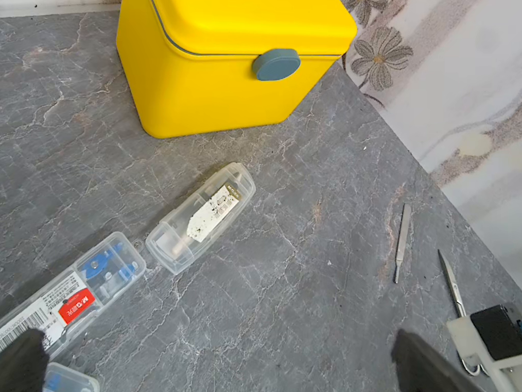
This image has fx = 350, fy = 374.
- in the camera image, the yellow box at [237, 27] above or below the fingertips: above
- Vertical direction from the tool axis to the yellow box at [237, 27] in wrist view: up
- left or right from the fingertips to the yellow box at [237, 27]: right
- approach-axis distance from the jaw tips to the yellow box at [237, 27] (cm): 22
